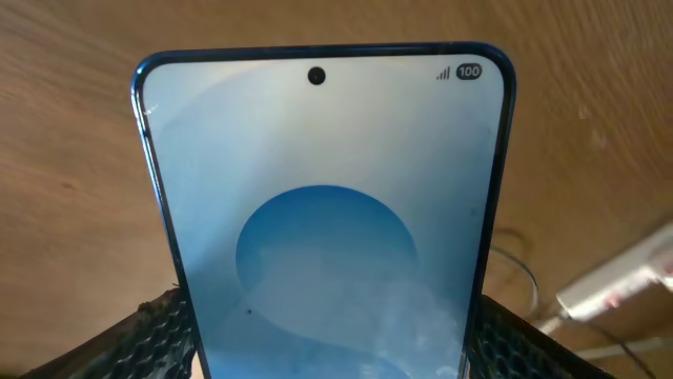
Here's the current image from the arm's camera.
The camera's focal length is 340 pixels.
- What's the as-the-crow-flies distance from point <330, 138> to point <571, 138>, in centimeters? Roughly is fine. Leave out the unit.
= 28
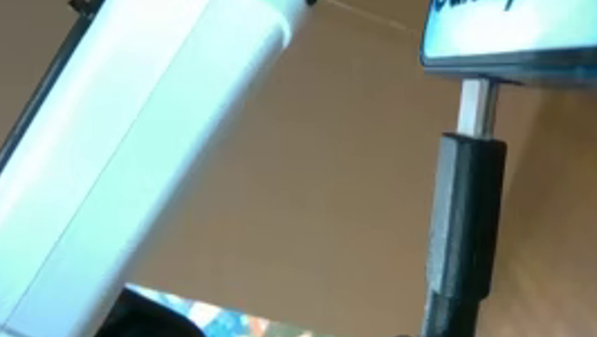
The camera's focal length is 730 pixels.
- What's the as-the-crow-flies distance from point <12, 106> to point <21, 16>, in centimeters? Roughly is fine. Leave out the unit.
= 10
